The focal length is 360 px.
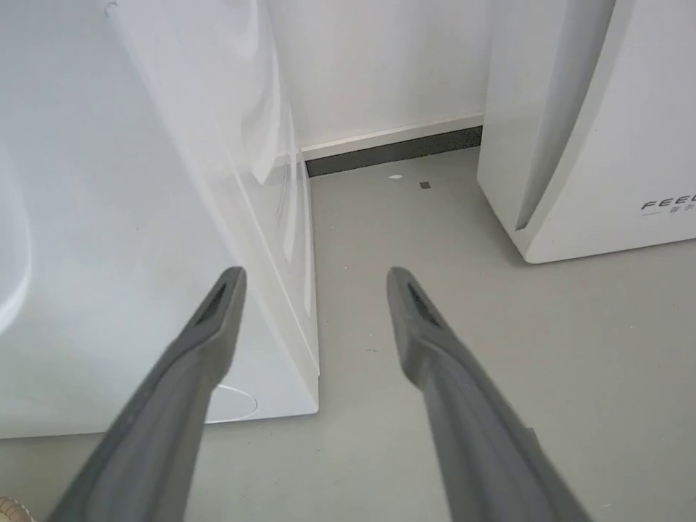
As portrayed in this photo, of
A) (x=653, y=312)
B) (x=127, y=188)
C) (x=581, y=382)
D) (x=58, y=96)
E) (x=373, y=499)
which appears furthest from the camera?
(x=653, y=312)

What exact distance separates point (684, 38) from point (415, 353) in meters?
0.386

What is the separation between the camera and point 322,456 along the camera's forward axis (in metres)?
0.395

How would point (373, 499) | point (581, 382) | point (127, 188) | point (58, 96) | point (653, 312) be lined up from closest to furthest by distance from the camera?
1. point (58, 96)
2. point (127, 188)
3. point (373, 499)
4. point (581, 382)
5. point (653, 312)

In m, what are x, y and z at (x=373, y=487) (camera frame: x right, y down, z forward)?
(0.025, 0.234, 0.370)

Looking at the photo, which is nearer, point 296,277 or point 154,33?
point 154,33

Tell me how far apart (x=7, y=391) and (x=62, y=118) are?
333 millimetres

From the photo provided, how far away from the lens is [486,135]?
1.830 ft

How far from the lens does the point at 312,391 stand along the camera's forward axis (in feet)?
1.224

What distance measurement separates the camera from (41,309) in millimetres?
222

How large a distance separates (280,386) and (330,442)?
0.370 ft

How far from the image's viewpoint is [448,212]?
0.636 m

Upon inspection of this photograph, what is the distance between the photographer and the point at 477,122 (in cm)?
70.8

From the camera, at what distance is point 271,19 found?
55.3 cm

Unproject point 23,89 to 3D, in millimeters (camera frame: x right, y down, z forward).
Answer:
(-130, -69, 126)

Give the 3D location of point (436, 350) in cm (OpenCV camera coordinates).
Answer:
(2.0, 2.1, 8.5)

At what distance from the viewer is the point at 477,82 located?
656 mm

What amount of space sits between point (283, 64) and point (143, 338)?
534 millimetres

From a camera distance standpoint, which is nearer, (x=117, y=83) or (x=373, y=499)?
(x=117, y=83)

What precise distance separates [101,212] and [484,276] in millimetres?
489

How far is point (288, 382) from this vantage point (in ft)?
1.106

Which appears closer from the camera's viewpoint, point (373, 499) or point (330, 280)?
point (373, 499)

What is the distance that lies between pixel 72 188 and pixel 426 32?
60.9cm
